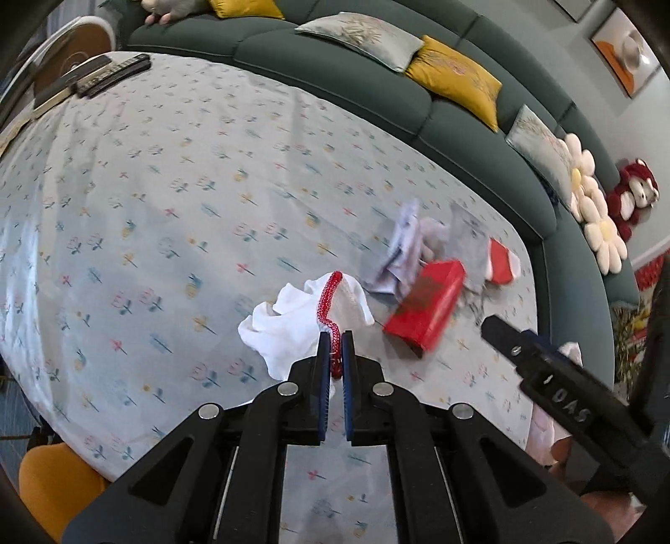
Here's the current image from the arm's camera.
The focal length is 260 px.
Distance, the point at [532, 286] to the point at [366, 419]? In cm, please. Round it. -> 49
the depth at the point at [186, 101]? In cm, please. Round it. -> 28
Of the two, the point at [366, 419] and the point at [537, 350], which one is farther back? -> point at [537, 350]
